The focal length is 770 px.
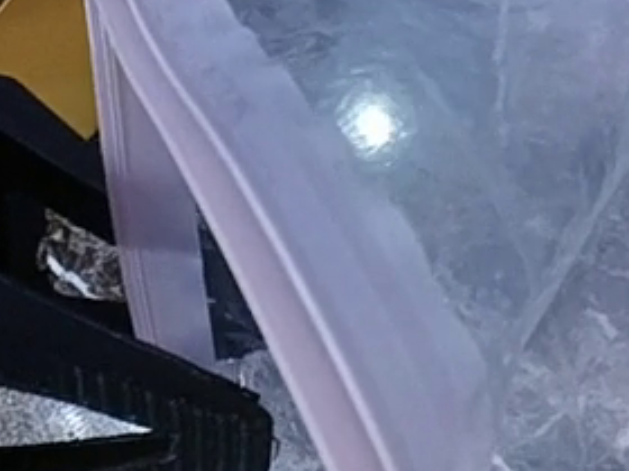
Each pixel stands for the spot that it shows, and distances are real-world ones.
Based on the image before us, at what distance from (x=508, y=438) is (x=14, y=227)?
0.703ft

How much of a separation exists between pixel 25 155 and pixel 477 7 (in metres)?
0.23

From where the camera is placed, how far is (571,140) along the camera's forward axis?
0.974ft

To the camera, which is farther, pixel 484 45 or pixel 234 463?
pixel 484 45

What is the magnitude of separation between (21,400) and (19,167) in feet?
0.92

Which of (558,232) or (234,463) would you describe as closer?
(234,463)

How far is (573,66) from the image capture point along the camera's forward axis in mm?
302

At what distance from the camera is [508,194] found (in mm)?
299

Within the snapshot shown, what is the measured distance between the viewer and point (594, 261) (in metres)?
0.29

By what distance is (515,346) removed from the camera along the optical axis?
292 mm

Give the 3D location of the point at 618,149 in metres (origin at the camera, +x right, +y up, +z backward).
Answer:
(0.122, 0.033, -0.291)

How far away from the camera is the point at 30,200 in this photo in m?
0.15

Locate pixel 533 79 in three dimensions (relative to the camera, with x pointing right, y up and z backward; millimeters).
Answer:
(90, 64, -304)

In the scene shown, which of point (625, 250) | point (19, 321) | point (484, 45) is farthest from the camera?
point (484, 45)

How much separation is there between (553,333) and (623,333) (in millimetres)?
28

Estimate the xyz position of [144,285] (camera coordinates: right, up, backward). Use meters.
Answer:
(-0.032, -0.010, -0.146)

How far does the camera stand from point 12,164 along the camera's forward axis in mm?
143

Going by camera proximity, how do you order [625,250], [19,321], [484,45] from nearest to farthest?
[19,321]
[625,250]
[484,45]

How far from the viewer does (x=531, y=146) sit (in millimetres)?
300

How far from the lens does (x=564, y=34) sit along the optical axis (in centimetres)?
30.5

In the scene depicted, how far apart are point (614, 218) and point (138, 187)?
214 millimetres

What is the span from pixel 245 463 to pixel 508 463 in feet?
0.66
